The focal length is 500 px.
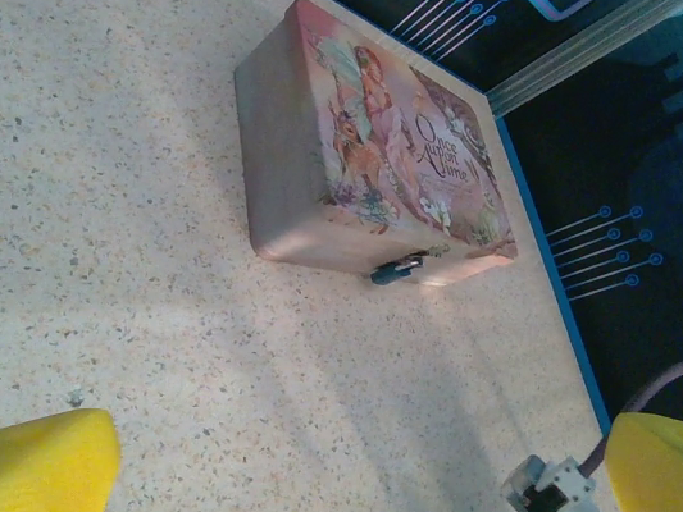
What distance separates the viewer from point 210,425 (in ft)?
0.942

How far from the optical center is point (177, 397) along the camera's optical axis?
0.280 meters

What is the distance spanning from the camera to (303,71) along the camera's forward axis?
1.106ft

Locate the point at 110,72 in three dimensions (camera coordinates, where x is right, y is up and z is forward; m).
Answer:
(-0.151, 0.121, 0.328)

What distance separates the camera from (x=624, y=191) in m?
0.727

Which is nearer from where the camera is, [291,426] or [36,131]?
[36,131]

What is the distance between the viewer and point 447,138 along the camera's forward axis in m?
0.448

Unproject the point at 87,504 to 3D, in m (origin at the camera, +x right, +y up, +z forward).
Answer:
(-0.044, -0.043, 0.086)

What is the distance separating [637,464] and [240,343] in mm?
265

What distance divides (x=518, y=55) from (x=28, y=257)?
761mm

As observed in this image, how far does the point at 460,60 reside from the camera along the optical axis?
30.25 inches

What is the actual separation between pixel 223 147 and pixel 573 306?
61.7 centimetres

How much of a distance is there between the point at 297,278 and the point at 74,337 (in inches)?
6.35

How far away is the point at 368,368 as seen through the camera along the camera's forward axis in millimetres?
394

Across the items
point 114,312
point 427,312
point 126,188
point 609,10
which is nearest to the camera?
point 114,312

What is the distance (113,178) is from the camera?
0.988ft

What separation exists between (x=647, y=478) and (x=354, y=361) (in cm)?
31.2

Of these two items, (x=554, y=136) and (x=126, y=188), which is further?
(x=554, y=136)

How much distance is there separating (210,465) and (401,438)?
16.6 cm

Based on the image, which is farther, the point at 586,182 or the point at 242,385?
the point at 586,182

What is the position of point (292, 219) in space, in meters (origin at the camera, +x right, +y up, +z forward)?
(-0.031, 0.024, 0.325)

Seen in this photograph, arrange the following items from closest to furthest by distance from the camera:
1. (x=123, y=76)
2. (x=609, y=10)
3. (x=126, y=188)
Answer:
(x=126, y=188)
(x=123, y=76)
(x=609, y=10)

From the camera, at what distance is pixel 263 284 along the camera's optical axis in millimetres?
352
